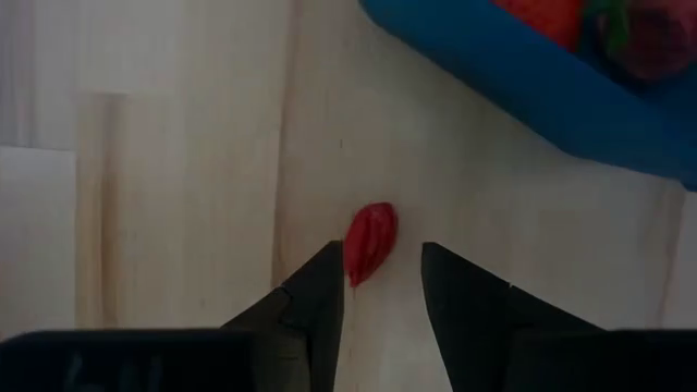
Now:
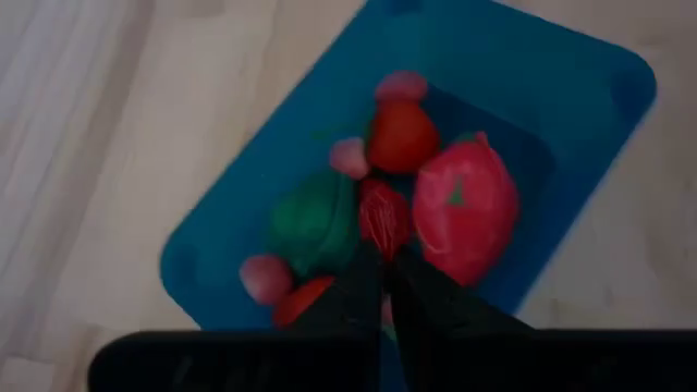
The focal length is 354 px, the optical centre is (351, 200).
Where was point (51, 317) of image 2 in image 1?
[39, 97]
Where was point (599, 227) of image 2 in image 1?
out of view
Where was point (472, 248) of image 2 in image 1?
moved
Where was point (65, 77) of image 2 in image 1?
out of view
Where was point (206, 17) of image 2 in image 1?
out of view
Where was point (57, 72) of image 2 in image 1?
out of view
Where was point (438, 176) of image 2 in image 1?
moved
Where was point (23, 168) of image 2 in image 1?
out of view
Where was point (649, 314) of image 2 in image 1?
out of view
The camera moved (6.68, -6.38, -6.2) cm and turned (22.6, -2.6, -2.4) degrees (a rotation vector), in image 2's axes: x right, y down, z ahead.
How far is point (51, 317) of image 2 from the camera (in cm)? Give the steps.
Same point in image 1: (39, 97)
Lens distortion: small
Without the rotation = (39, 97) rotated by (-22.6, 2.6, 2.4) degrees = (79, 229)
Parallax in y = 229 - 317 = -88 px
Pixels from centre = 229 - 200 = 29 px
Depth = (focal length · move down - pixels from centre · move ahead) / parallax = (354 · (-6.38) - 29 · (-6.2)) / (-88) = (-2258.52 - (-179.8)) / (-88) = -2078.72 / (-88) = 23.6 cm
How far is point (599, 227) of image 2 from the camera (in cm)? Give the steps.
Same point in image 1: out of view, so can't triangulate
Depth ≈ 17.8 cm
